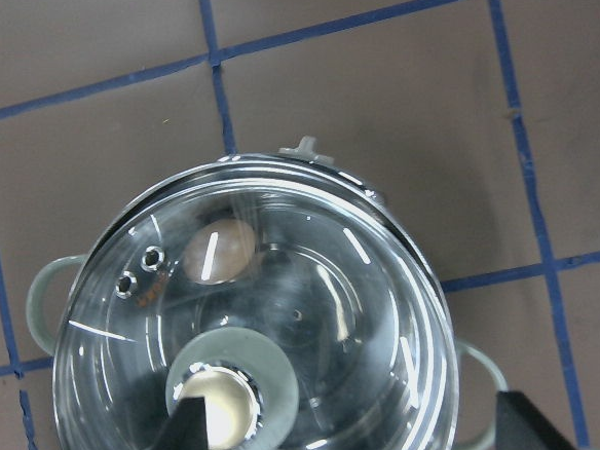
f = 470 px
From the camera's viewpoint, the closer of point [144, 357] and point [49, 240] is point [144, 357].
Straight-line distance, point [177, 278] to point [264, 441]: 15.1 cm.
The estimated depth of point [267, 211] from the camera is 34.2 cm.
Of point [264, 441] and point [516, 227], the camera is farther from point [516, 227].
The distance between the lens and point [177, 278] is 34.6 cm.
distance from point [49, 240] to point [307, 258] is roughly 25.0 cm
